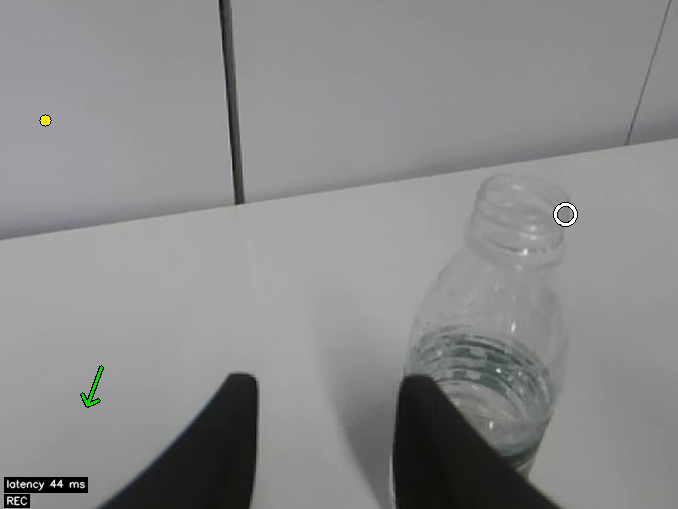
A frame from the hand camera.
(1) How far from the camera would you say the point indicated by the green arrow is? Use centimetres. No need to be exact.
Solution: 34 centimetres
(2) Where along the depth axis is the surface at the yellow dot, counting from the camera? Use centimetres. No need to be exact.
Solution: 44 centimetres
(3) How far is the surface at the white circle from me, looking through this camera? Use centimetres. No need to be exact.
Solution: 20 centimetres
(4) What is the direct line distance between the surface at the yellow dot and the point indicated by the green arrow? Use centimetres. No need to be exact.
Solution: 21 centimetres
